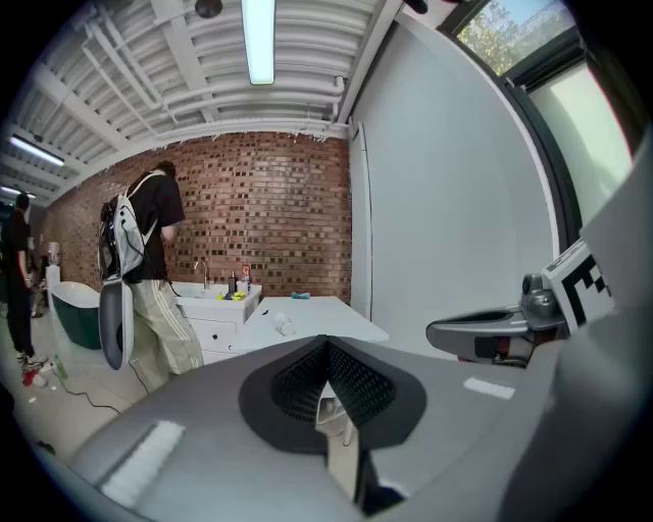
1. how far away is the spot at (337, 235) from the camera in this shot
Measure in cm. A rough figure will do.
Approximately 145 centimeters.
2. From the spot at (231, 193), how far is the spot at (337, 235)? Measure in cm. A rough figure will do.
I get 110 centimeters.
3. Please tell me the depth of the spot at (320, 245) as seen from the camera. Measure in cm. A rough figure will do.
142 centimeters, roughly.
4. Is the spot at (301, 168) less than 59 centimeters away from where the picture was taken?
no
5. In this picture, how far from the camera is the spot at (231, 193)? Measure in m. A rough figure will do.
Roughly 1.27 meters from the viewpoint.
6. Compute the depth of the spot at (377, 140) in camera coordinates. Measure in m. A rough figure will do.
Maybe 0.95 meters.
